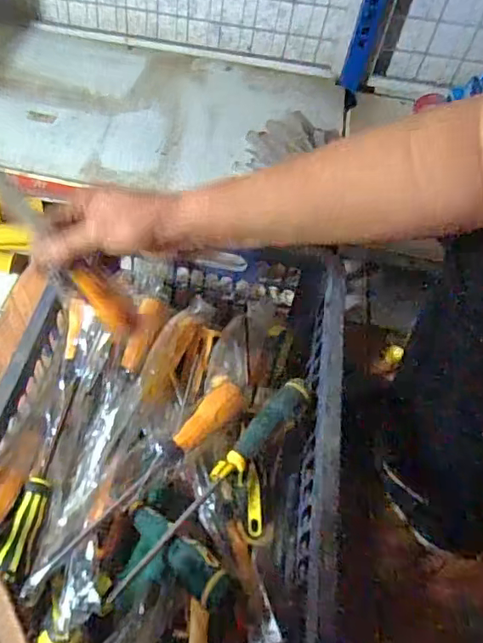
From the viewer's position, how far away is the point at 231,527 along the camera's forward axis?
0.529 m

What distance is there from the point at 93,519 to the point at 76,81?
0.708 m

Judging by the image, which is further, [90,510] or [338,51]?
[338,51]

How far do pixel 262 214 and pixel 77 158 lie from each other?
0.478 meters

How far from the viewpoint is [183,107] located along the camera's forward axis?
33.92 inches

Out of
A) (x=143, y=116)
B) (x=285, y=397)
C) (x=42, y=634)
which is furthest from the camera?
(x=143, y=116)

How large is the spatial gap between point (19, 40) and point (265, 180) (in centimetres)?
76.2

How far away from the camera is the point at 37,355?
1.722 feet

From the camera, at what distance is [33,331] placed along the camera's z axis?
52.1 centimetres

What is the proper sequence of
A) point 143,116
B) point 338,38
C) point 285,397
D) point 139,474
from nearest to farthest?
point 139,474
point 285,397
point 143,116
point 338,38

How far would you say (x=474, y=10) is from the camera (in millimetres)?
861

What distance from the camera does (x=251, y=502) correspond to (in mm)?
539

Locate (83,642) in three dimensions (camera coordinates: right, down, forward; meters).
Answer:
(-0.122, 0.237, 0.446)

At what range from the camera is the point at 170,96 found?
0.868m

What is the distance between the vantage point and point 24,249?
74.4cm

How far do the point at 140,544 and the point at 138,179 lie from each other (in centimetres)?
48.1

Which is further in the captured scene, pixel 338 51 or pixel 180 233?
pixel 338 51

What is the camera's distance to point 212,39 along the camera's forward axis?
945 millimetres

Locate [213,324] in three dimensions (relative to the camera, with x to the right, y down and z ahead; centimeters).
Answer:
(-3.3, 0.1, 60.8)

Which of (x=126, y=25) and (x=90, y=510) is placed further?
(x=126, y=25)

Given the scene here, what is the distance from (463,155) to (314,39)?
2.346ft

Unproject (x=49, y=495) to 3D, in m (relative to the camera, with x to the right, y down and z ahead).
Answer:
(-0.165, 0.146, 0.478)

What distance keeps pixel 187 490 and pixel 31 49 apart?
79.9 cm
